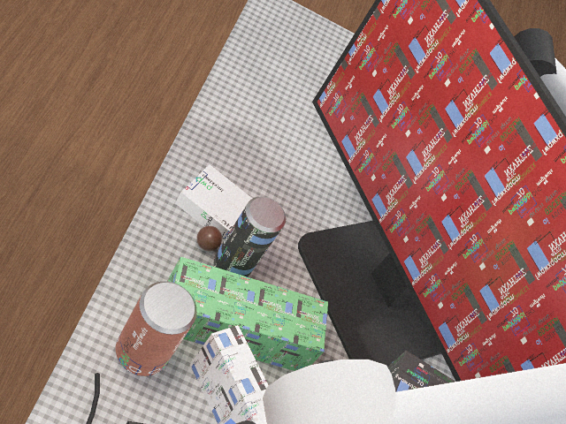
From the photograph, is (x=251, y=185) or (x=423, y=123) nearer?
(x=423, y=123)

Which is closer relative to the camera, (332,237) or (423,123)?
(423,123)

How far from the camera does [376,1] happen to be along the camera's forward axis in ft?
3.91

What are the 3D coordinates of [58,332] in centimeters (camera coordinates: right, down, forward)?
(-44.7, 24.1, 183.8)

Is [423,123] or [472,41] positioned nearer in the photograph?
[472,41]

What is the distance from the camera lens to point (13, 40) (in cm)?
220.7

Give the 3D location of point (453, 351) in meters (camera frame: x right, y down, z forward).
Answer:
(0.214, 0.175, 1.163)

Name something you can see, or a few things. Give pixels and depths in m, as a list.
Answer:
- can [250,236]: 1.132 m
- box [213,200]: 1.245 m
- ball [209,238]: 1.207 m

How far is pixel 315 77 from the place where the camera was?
1.50 metres

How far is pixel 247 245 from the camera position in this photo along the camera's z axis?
1.15 meters

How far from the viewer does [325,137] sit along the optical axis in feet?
4.70

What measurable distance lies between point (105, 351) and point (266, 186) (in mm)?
363

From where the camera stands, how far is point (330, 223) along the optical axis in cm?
134.0

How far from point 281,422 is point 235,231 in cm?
60.1

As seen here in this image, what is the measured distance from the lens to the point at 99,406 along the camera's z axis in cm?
105.7

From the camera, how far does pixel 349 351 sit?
1.22m

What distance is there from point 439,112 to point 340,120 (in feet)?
0.68

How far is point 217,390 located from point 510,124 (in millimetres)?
455
